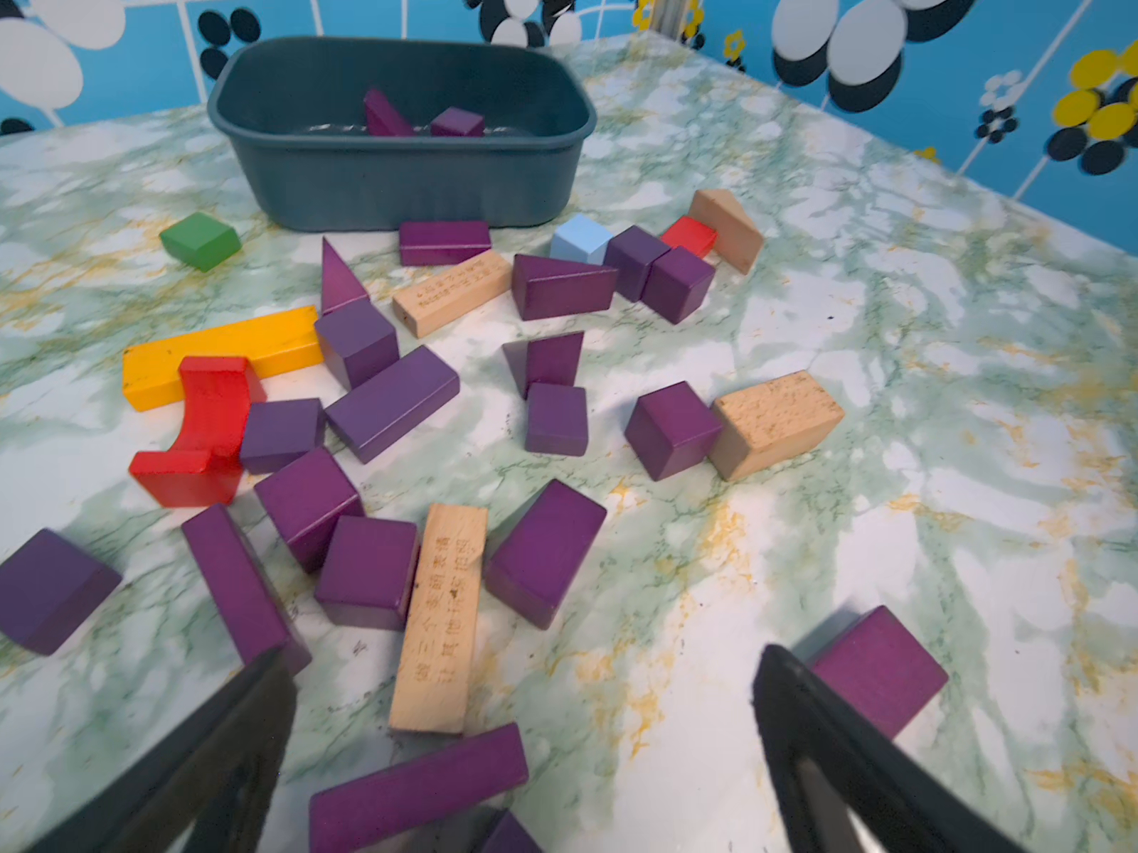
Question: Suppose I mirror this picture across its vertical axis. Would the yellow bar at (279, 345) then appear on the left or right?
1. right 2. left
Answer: 1

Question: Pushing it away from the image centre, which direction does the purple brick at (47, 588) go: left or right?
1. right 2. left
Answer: 2

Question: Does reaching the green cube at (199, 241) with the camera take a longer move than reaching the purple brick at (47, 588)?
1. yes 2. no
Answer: 1

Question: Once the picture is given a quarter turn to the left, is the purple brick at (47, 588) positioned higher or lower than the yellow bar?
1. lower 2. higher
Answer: 1

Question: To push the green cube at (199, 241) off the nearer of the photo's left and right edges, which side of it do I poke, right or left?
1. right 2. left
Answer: 1

